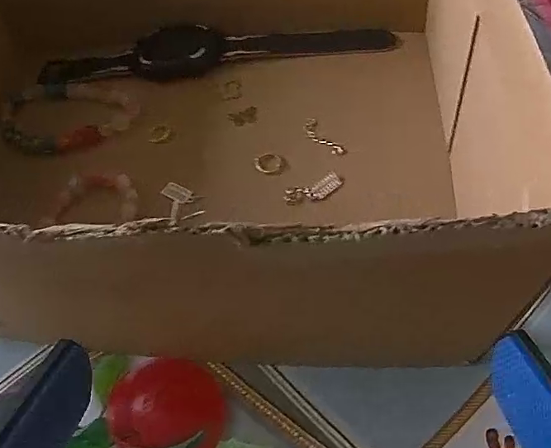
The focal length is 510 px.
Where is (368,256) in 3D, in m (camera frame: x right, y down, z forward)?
(0.021, 0.007, 0.111)

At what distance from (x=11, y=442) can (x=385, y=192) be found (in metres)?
0.202

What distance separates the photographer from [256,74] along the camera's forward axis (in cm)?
29.5

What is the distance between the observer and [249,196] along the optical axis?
9.78 inches

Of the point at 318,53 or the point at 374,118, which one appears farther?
the point at 318,53

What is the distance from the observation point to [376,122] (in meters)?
0.265

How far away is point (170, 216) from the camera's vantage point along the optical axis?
9.68 inches

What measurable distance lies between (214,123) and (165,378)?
5.60 inches

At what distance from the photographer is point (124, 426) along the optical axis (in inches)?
7.56

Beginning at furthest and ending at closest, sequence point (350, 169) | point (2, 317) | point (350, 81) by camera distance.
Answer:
point (350, 81) → point (350, 169) → point (2, 317)

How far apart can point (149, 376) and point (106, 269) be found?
0.306ft

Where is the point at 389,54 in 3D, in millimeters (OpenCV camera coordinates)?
(70, -103, 293)

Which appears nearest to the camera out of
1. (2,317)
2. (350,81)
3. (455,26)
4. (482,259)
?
(482,259)

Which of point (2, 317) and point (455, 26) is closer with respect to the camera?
point (2, 317)

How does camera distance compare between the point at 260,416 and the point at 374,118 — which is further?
the point at 374,118

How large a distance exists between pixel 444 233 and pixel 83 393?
0.087 metres

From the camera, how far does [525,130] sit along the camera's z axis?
0.133 metres

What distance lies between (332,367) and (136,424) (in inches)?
3.30

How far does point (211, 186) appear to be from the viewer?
0.832 feet

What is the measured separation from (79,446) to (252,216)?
0.132 metres

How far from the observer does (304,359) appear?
19.0cm

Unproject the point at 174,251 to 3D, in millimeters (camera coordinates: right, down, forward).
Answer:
(-23, 6, 114)

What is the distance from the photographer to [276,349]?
18.0cm
